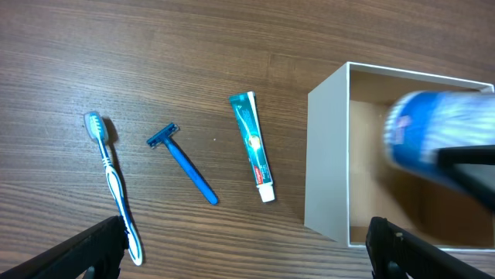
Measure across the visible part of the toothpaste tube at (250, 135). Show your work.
Real size ≈ 14.3 cm
Endpoints: (241, 94), (265, 201)
Apparent size = √((265 - 241)² + (201 - 94)²) = 110 px
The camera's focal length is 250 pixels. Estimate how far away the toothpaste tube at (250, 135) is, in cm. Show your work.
Depth = focal length · real size / apparent size = 250 · 14.3 / 110 = 32.5 cm
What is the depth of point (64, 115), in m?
0.30
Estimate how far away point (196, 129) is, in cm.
32.7
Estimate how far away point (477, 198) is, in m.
0.15
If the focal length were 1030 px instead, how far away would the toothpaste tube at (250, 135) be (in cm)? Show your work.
Depth = focal length · real size / apparent size = 1030 · 14.3 / 110 = 133.9 cm
